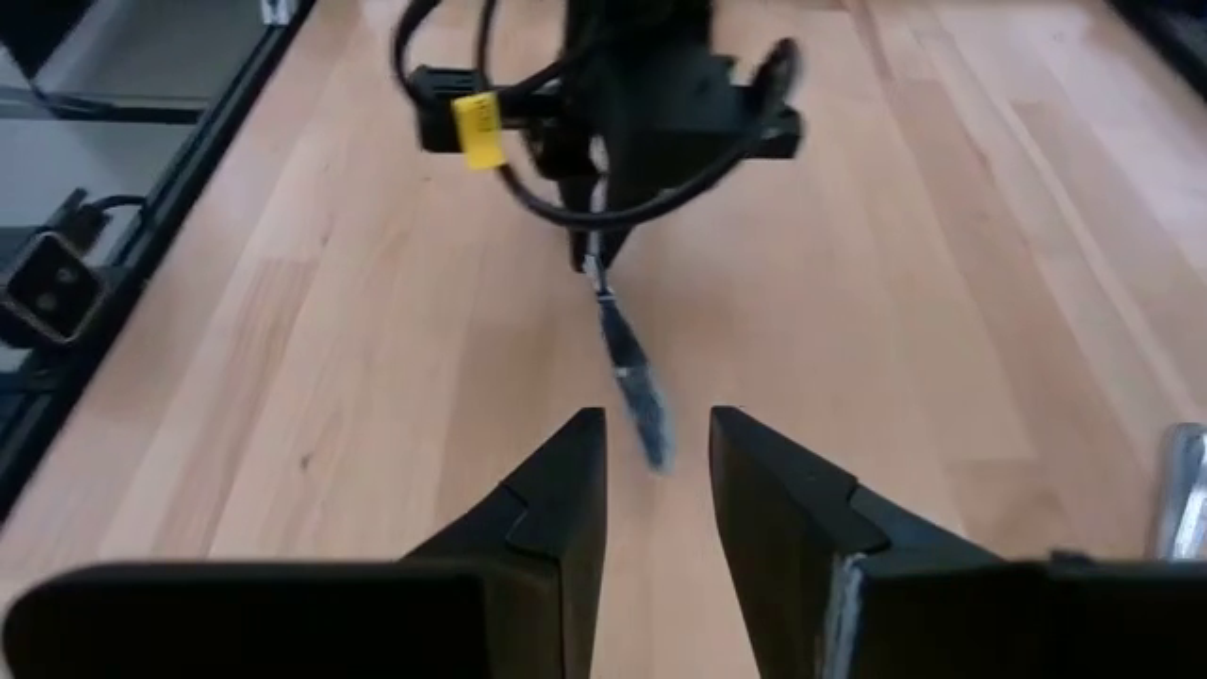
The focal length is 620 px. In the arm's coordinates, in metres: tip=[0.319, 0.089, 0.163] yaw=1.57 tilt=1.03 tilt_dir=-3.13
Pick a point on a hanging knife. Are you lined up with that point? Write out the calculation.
Hanging knife: pixel (632, 385)
Spot straight below the gripper: (634, 649)
Error right in the image ≈ 0.002 m
Error up in the image ≈ 0.119 m
Image right, in the arm's axes = (cos(yaw), sin(yaw)) = (cos(1.57), sin(1.57)) = (0.001, 1.000)
Image up, in the arm's axes = (-sin(yaw), cos(yaw)) = (-1.000, 0.001)
Move = error right · image right + error up · image up = 0.002 · (0.001, 1.000) + 0.119 · (-1.000, 0.001) = (-0.119, 0.002) m
Target = tip + move = (0.319, 0.089) + (-0.119, 0.002) = (0.200, 0.091) m
Length of the move = √((-0.119)² + 0.002²) = 0.119 m
Lined up (within 0.02 m)? 0.119 ≥ 0.02, so no
